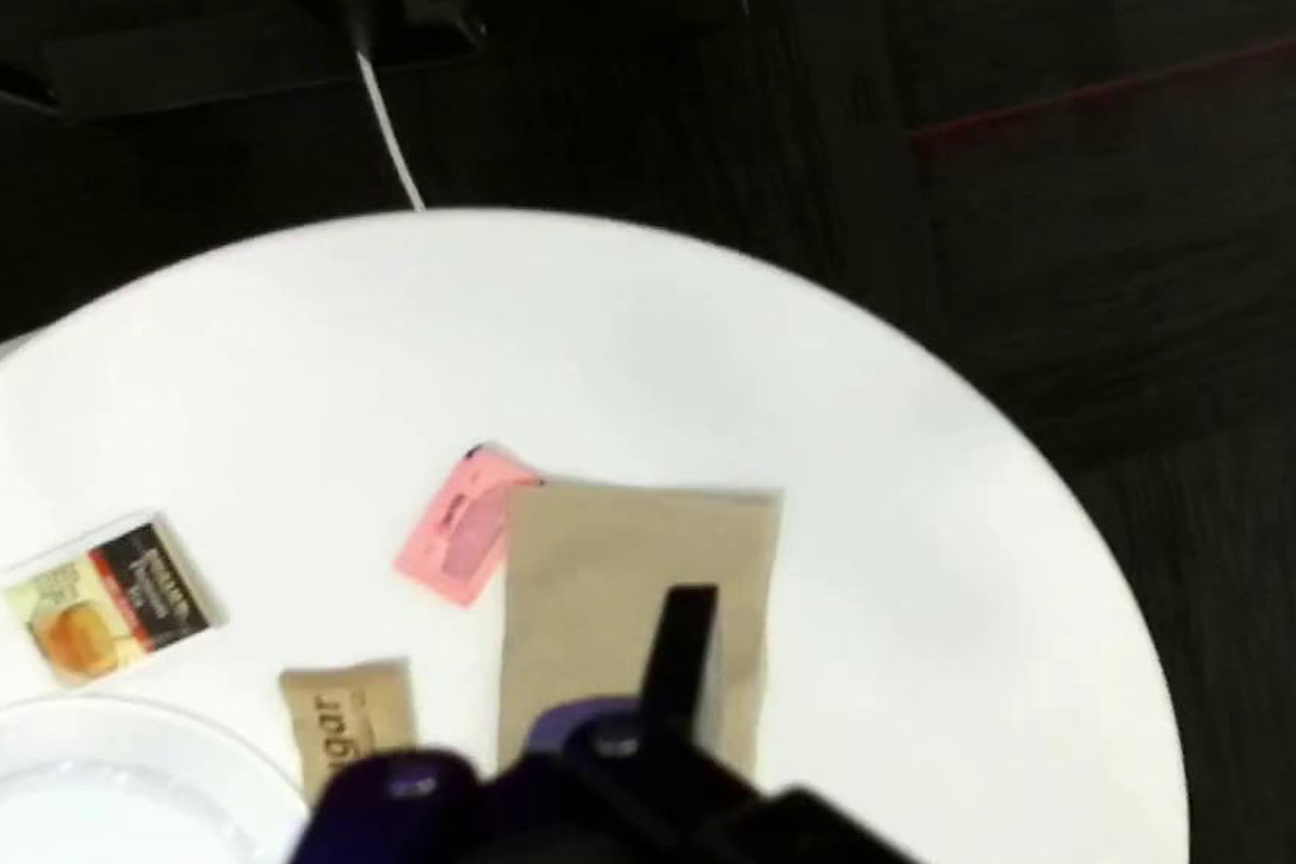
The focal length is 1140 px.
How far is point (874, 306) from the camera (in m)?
1.261
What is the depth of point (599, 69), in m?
1.174
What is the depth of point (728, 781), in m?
0.108
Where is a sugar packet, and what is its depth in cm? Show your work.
Position in the image: (348, 714)
Edges: (295, 738), (412, 712)
Size in pixels = √((412 − 295)² + (738 − 712)²) = 120 px
Real size ≈ 4.7 cm
Depth = focal length × real size / size in pixels = 1140 × 4.7 / 120 = 44.6 cm
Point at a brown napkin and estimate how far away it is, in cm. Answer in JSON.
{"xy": [592, 591], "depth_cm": 46.7}
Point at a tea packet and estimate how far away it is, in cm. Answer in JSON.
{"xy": [114, 605], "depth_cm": 44.3}
